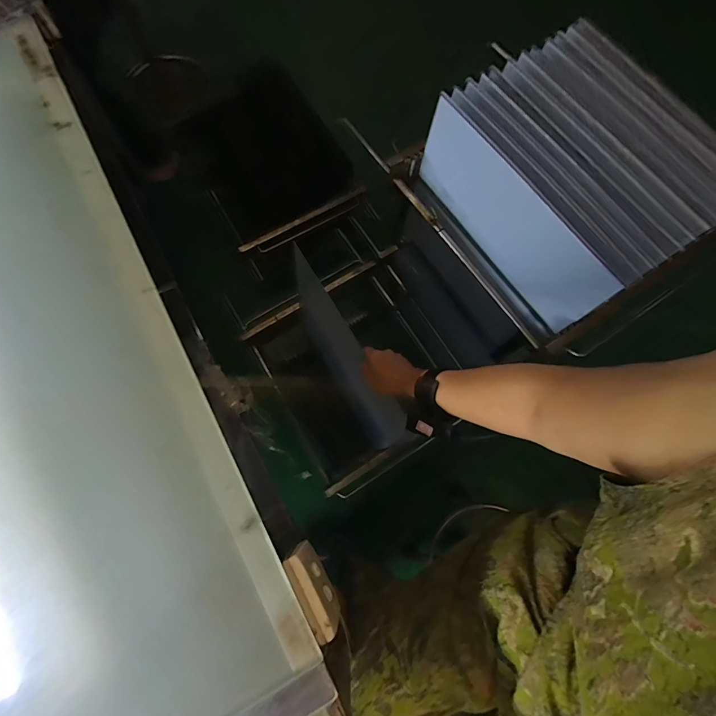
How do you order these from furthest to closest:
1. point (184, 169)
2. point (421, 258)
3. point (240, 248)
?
point (184, 169)
point (240, 248)
point (421, 258)

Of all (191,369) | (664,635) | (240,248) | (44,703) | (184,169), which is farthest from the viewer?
(184,169)

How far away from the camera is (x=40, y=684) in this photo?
0.537 m

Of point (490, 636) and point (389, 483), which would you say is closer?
point (490, 636)

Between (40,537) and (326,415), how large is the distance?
0.580 metres

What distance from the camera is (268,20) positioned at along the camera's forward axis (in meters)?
1.009

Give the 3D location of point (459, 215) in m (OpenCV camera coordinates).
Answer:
(0.192, -0.268, 0.725)

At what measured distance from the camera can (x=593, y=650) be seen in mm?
242

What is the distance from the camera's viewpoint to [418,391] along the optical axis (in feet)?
1.774

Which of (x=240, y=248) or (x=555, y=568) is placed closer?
(x=555, y=568)

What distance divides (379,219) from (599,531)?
99.0 centimetres

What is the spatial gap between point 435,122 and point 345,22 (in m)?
0.262

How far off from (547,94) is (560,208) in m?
0.208

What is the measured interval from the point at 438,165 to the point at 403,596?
2.255 ft

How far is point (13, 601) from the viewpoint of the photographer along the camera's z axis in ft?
1.870

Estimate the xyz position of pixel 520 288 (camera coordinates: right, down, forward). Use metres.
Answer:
(0.294, -0.127, 0.699)

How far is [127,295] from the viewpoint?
44.7cm

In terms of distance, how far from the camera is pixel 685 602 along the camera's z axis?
0.191 metres

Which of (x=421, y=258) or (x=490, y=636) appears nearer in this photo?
(x=490, y=636)

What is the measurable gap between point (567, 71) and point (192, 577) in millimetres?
917

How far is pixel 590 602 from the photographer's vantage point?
26.1 centimetres

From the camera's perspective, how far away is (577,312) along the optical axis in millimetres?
621

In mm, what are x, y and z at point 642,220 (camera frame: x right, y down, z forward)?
(405, -196, 552)
